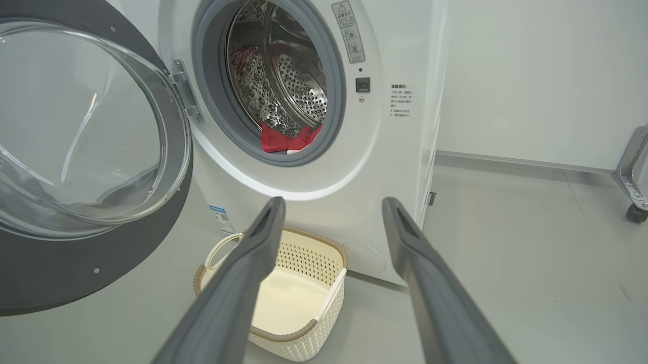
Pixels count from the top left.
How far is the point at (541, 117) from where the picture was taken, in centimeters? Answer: I'd estimate 69.6 cm.
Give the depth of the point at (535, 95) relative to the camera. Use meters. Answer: I'd estimate 0.674 m.
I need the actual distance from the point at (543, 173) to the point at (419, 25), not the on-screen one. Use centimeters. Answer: approx 83.1 cm
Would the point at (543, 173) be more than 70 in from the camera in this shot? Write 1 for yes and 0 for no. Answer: 0
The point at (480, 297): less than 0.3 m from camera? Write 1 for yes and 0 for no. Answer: 0
